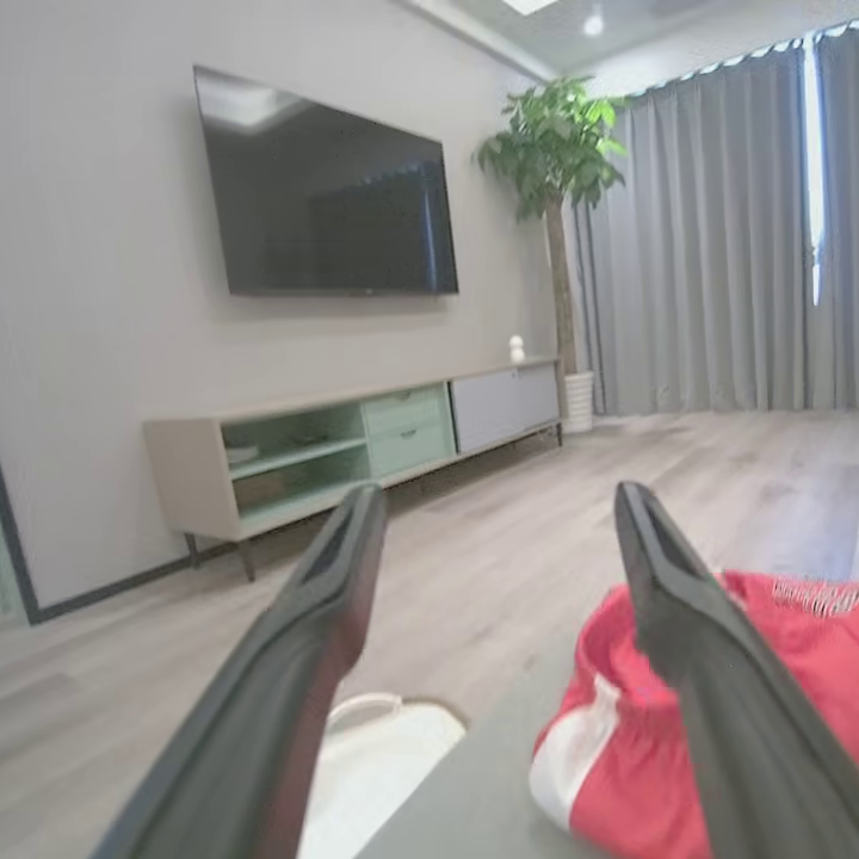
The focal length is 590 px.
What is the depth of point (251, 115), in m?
1.95
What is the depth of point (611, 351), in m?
4.10
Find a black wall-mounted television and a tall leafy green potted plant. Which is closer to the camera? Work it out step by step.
Black wall-mounted television: at (329, 183), depth ~ 223.0 cm
Tall leafy green potted plant: at (551, 150), depth ~ 308.5 cm
Depths: 223.0 < 308.5
Closer: black wall-mounted television
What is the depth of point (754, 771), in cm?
6.1
